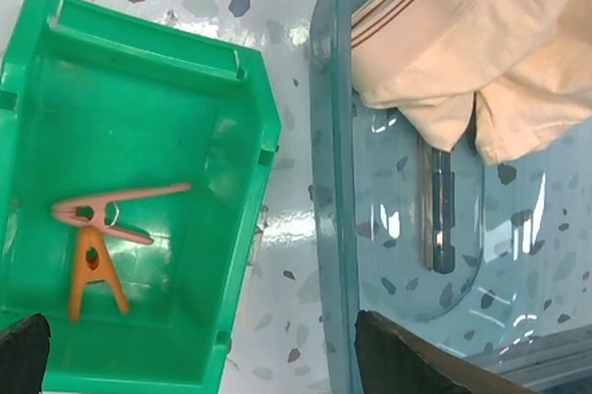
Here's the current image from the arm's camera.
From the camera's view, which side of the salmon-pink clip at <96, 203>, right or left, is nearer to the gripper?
Right
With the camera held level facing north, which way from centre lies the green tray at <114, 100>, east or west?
West
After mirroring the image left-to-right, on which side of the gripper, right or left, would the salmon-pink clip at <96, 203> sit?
Right
